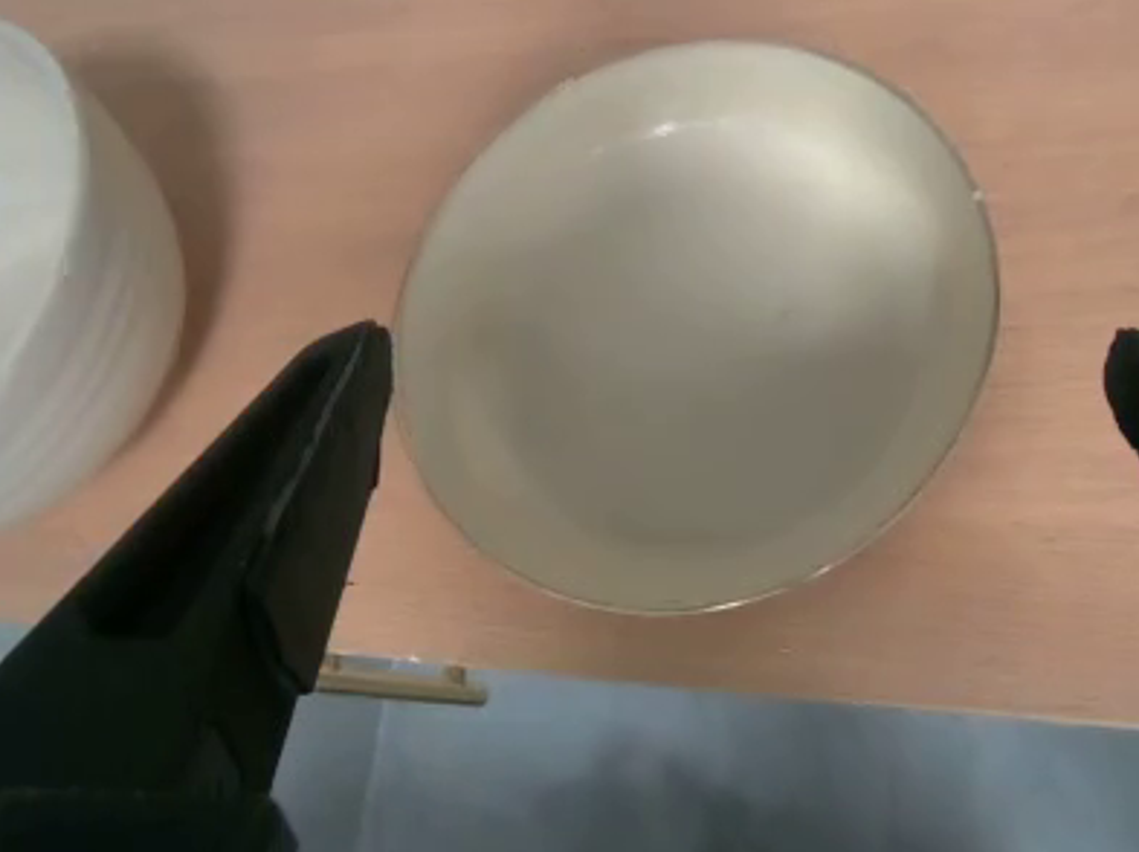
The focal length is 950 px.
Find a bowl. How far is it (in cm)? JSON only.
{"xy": [699, 297], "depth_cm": 25.4}
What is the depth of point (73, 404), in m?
0.22
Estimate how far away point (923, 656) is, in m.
0.20
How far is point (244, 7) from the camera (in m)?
0.35
